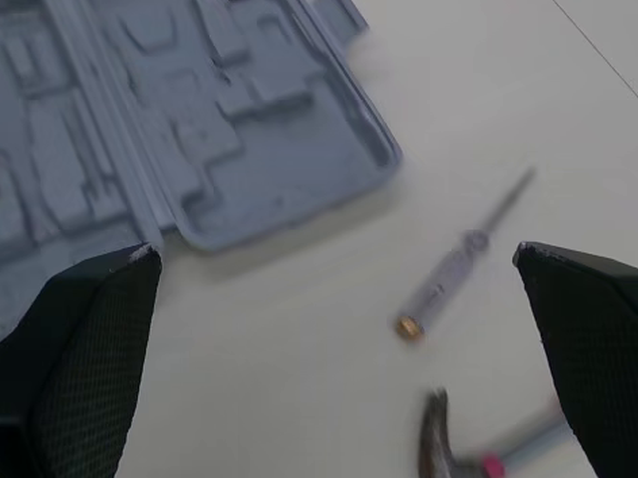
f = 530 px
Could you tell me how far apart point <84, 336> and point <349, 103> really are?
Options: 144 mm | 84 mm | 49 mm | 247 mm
247 mm
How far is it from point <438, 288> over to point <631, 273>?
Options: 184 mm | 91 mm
184 mm
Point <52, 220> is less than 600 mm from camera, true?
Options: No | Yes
Yes
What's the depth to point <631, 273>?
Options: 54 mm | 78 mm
78 mm
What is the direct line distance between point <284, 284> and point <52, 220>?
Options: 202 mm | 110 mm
110 mm
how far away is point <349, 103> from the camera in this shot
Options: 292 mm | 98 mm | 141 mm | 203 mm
292 mm
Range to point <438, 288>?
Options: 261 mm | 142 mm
261 mm
